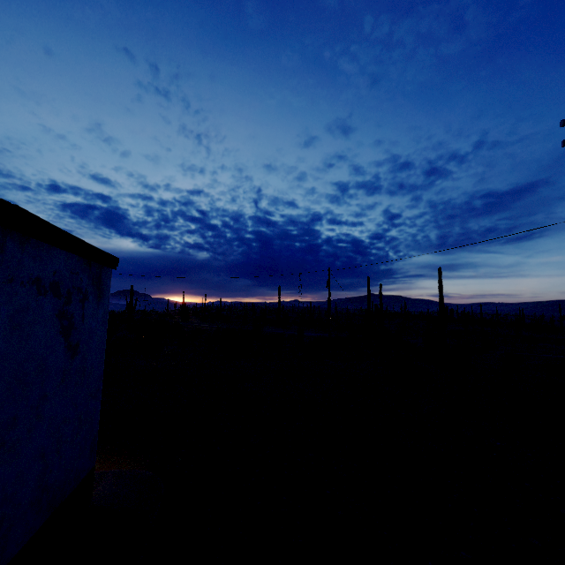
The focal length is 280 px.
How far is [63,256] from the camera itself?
14.3 ft

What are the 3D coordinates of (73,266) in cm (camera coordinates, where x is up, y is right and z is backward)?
(27, -344, -466)

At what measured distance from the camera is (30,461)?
379cm

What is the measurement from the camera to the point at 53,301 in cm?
415

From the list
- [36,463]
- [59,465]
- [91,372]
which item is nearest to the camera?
[36,463]

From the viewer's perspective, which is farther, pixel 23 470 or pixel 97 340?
pixel 97 340

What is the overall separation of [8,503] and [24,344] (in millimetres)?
1900

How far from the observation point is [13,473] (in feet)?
11.5

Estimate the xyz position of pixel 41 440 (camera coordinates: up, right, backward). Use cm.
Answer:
(-224, -342, -400)

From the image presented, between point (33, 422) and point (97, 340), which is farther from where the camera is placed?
point (97, 340)

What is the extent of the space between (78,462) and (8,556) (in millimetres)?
1615

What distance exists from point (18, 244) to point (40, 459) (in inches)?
119

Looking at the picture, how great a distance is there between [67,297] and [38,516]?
122 inches

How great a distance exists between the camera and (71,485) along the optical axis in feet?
15.9

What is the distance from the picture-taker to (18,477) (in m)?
3.57

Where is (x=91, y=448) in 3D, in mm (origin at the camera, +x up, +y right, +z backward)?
(-3258, -3742, -5531)

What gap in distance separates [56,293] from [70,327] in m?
0.70

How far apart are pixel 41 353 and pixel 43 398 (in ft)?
2.20

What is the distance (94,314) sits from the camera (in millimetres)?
5426

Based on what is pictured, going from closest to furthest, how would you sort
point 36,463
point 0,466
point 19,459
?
1. point 0,466
2. point 19,459
3. point 36,463

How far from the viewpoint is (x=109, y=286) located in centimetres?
610

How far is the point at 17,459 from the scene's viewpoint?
355cm
